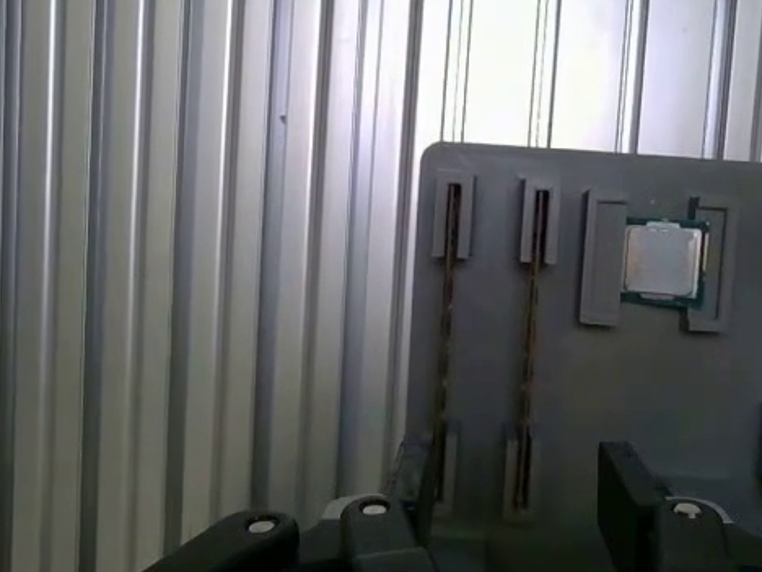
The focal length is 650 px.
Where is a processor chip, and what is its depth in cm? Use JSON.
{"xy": [661, 248], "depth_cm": 27.3}
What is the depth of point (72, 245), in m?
0.285
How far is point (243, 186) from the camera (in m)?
0.284
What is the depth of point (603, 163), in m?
0.278
